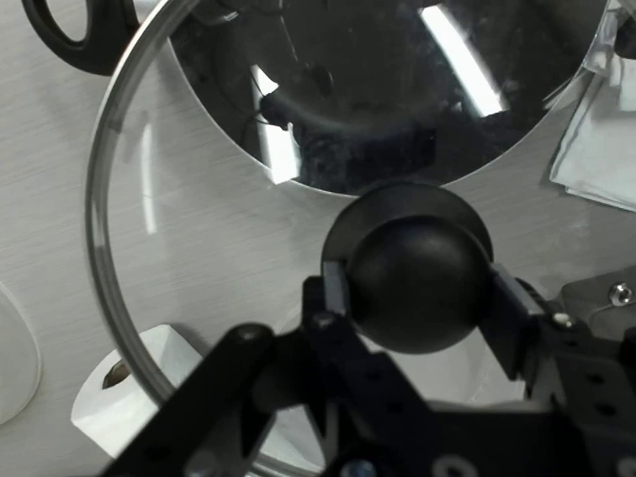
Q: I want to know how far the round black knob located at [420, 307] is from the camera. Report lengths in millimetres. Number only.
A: 153
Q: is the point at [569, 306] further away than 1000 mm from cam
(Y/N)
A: N
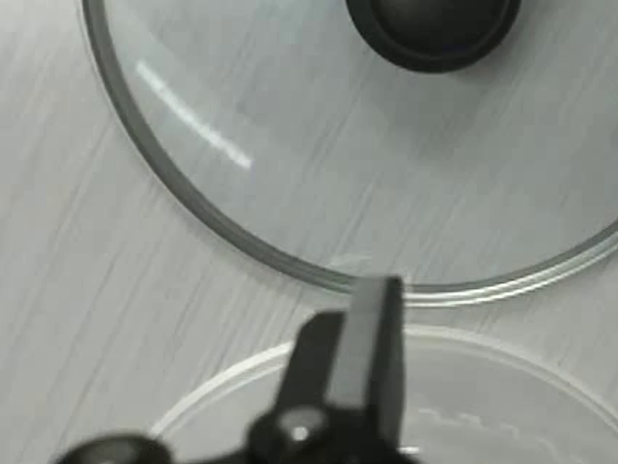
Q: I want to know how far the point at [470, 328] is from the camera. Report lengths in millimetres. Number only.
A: 426
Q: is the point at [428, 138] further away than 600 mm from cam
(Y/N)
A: N
